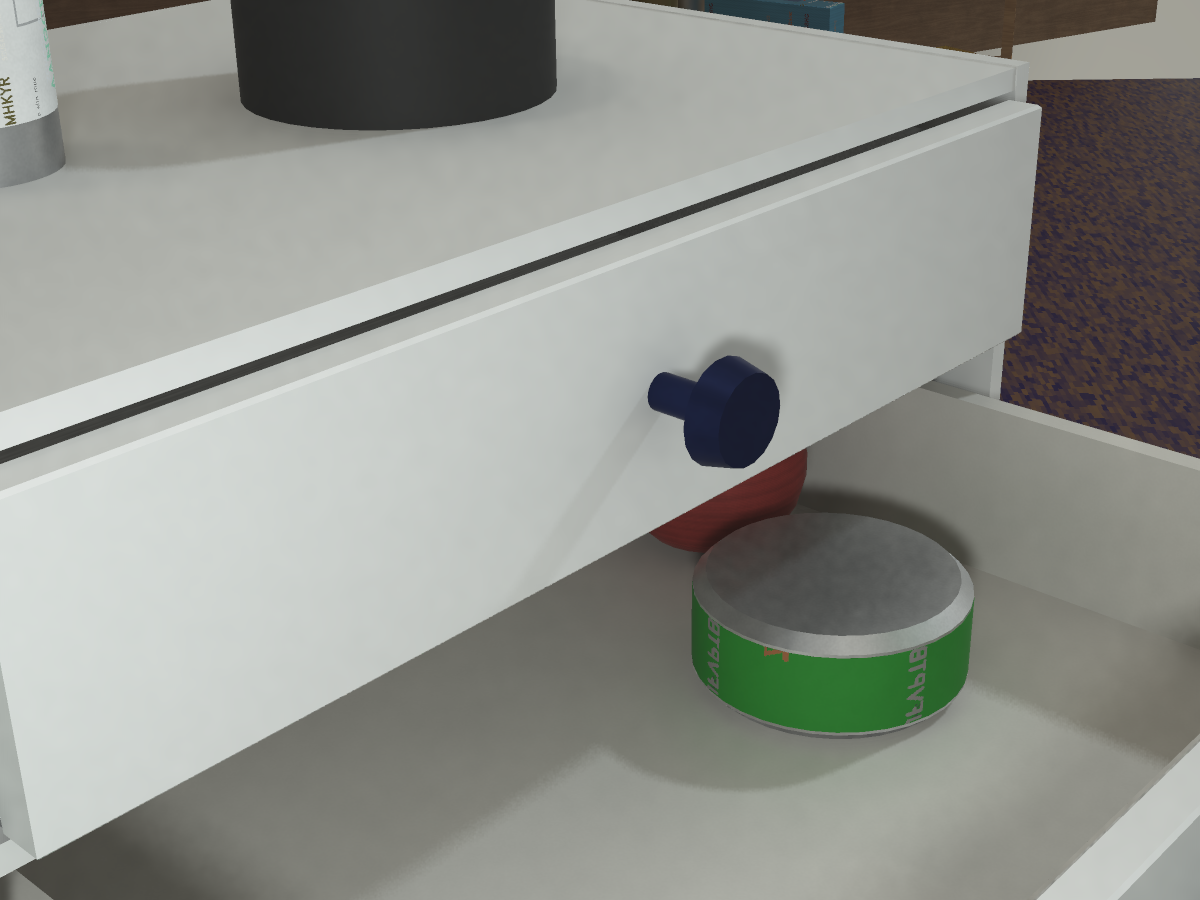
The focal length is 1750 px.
Prompt: Compare the depth of the can near x=831, y=625 and pixel x=585, y=540. Which is farther?
Response: The can near x=831, y=625

Prompt: At what distance from the camera does pixel x=632, y=267 appear?
Response: 0.413 metres

Prompt: I want to know how far the can near x=831, y=625 is from pixel x=412, y=217.
Response: 0.176 metres

Prompt: Calculate the distance from pixel x=656, y=669 to pixel x=585, y=540.
Response: 0.128 metres

Prompt: Which one's further back, pixel x=412, y=217 or pixel x=204, y=774?
Response: Pixel x=204, y=774

Prompt: If I'm looking through this camera, how far away is pixel x=656, y=669?
Response: 0.546 metres

Prompt: What's the camera depth reading for pixel x=257, y=771?
Response: 0.500 metres

Prompt: Estimate the distance from the camera to pixel x=647, y=160.
Response: 0.454 metres

